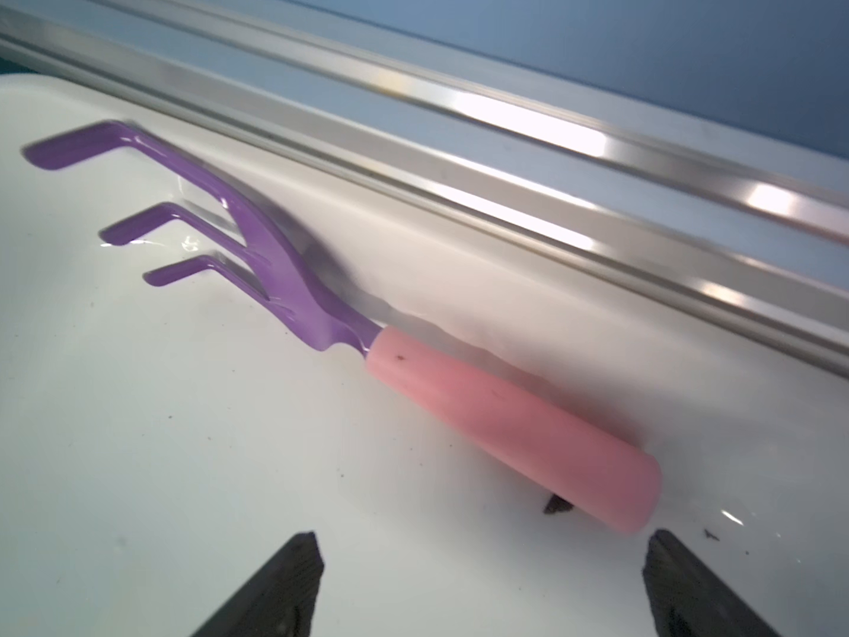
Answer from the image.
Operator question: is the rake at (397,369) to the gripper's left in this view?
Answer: Yes.
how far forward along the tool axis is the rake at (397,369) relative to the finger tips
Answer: Approximately 2.3 inches.
